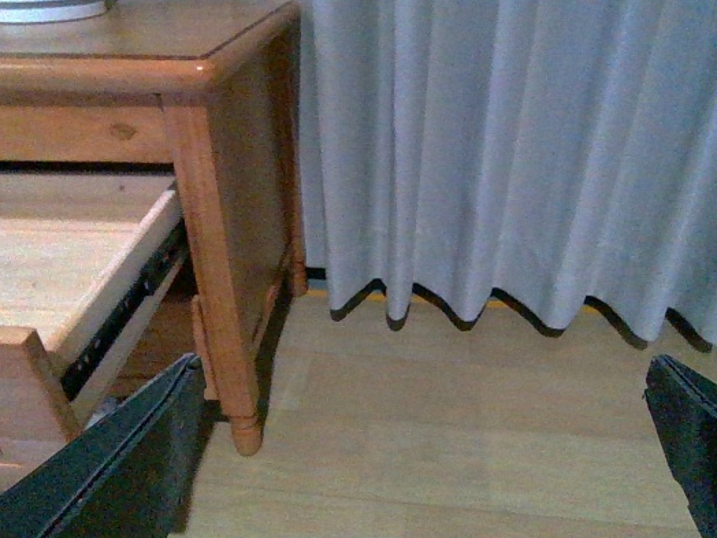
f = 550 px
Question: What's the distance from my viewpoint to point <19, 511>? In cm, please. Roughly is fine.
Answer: about 7 cm

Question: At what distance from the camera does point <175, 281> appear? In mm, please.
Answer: about 557 mm

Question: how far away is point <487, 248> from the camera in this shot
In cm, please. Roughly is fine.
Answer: about 85 cm

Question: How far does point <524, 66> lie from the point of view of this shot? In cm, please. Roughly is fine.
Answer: about 70 cm

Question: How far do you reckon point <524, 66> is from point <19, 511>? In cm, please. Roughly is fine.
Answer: about 75 cm

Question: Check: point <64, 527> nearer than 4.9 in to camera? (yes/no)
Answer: yes

